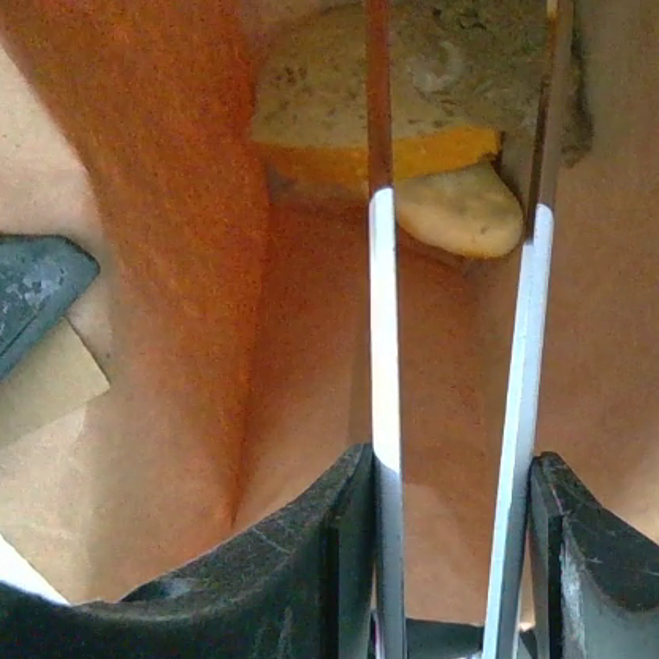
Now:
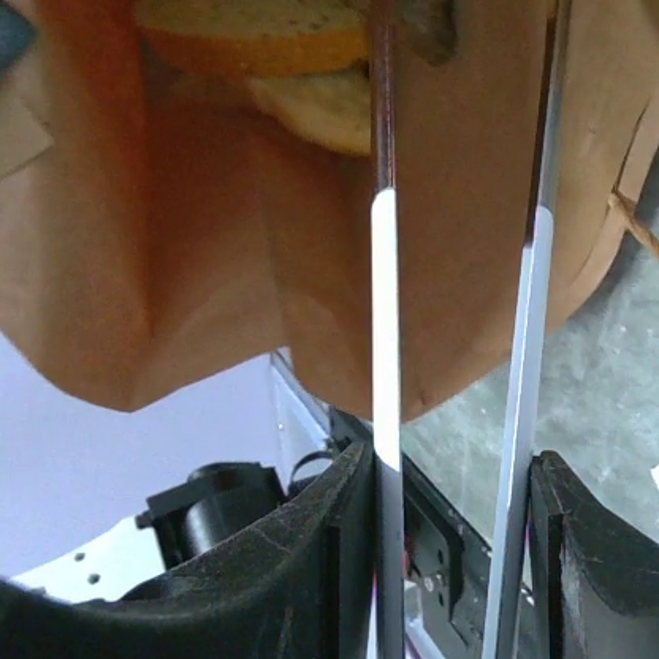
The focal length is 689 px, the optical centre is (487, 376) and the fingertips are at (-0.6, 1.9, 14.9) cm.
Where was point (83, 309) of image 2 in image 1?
[142, 531]
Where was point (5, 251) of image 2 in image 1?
[50, 492]
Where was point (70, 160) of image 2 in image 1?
[132, 394]
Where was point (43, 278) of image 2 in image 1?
[94, 514]
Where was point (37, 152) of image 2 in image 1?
[95, 394]
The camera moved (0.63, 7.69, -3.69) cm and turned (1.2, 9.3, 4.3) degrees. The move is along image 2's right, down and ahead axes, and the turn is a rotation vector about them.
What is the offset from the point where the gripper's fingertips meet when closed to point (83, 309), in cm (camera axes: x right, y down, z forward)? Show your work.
In image 1: (142, 531)
Lens distortion: small
Without the rotation = (142, 531) rotated by (-1.2, -9.3, -4.3) degrees = (1, 596)
Parallax in y = 596 - 309 = 287 px
Pixels from centre = 596 - 376 = 220 px
Depth = (focal length * move down - pixels from centre * move ahead) / parallax = (689 * 7.69 - 220 * (-3.69)) / 287 = (5298.41 - (-811.8)) / 287 = 6110.21 / 287 = 21.3 cm
Right of the camera = (x - centre x) * depth / focal length = (83 - 487) * 21.3 / 689 = -12.5 cm
Down from the camera = (y - centre y) * depth / focal length = (309 - 376) * 21.3 / 689 = -2.1 cm
From the fingertips = (right, down, depth) - fingertips = (-12.5, -2.1, 21.3) - (-0.6, 1.9, 14.9) = (-11.9, -4.0, 6.4) cm
Between the fingers? no
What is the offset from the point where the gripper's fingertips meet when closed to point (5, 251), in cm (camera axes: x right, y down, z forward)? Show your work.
In image 1: (50, 492)
Lens distortion: small
Without the rotation = (50, 492) rotated by (-1.2, -9.3, -4.3) degrees = (-117, 564)
Parallax in y = 564 - 251 = 313 px
Pixels from centre = 564 - 376 = 188 px
Depth = (focal length * move down - pixels from centre * move ahead) / parallax = (689 * 7.69 - 188 * (-3.69)) / 313 = (5298.41 - (-693.72)) / 313 = 5992.13 / 313 = 19.1 cm
Right of the camera = (x - centre x) * depth / focal length = (5 - 487) * 19.1 / 689 = -13.4 cm
Down from the camera = (y - centre y) * depth / focal length = (251 - 376) * 19.1 / 689 = -3.5 cm
From the fingertips = (right, down, depth) - fingertips = (-13.4, -3.5, 19.1) - (-0.6, 1.9, 14.9) = (-12.8, -5.4, 4.2) cm
Between the fingers? no
